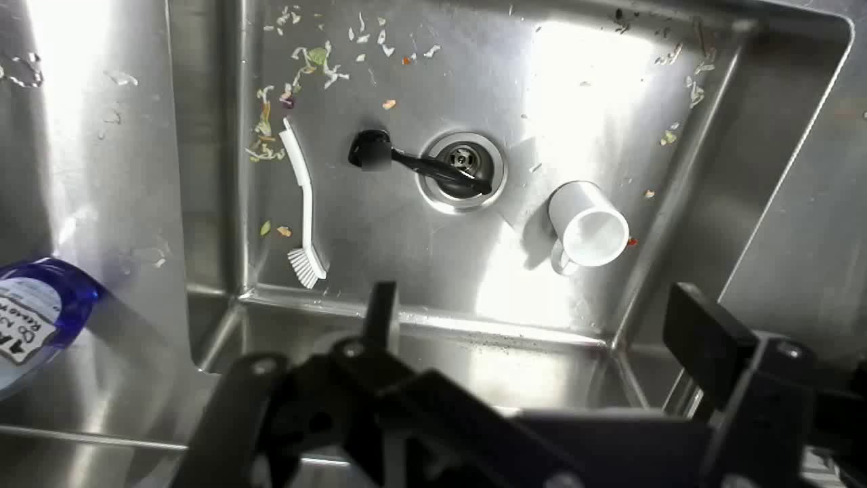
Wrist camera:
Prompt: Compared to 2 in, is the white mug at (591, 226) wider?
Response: Yes.

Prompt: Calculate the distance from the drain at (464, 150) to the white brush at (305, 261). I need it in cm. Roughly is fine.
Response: 30 cm.

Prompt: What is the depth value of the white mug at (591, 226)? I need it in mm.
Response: 674 mm.

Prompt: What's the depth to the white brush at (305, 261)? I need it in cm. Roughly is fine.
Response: 76 cm.

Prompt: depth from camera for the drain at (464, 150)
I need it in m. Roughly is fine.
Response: 0.69 m.

